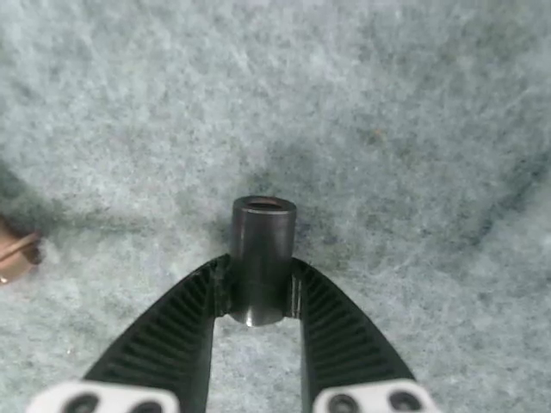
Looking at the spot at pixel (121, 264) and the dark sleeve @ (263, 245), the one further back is the spot at pixel (121, 264).
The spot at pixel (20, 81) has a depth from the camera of 112 millimetres.
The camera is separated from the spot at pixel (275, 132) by 117 millimetres.
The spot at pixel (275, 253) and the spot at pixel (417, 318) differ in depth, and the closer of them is the spot at pixel (275, 253).
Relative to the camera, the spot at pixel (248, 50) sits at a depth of 109 millimetres.
